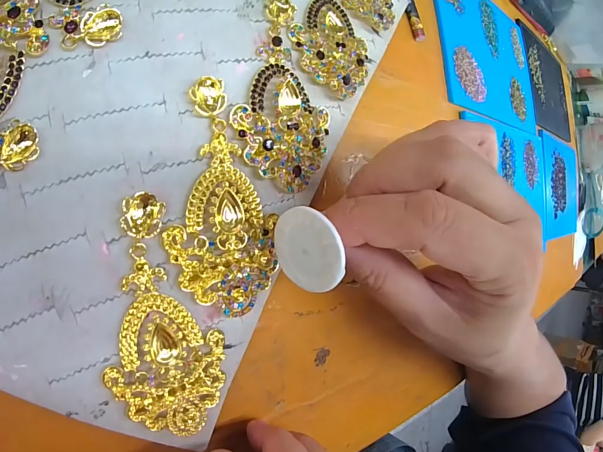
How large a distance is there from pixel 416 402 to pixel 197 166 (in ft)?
0.697

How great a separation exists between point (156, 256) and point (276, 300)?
0.200ft

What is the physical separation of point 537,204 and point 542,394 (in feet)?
0.708

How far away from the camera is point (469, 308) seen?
0.132 metres

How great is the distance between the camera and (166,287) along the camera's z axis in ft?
0.388

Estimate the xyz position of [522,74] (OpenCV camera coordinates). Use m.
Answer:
(0.241, -0.179, 0.336)

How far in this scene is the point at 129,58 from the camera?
0.107 m

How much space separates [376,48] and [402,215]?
0.380 ft

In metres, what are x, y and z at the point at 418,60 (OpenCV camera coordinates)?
(0.075, -0.113, 0.222)

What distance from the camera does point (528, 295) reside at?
0.116 metres

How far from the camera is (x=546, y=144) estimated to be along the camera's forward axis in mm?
375

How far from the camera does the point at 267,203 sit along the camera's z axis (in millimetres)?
144

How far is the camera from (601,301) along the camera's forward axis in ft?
16.942

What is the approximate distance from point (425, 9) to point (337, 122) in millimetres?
152

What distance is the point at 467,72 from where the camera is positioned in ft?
0.821

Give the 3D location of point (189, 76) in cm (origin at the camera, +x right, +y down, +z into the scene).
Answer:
(-4.1, -5.4, 12.1)

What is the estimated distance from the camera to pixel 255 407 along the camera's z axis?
15.0 cm
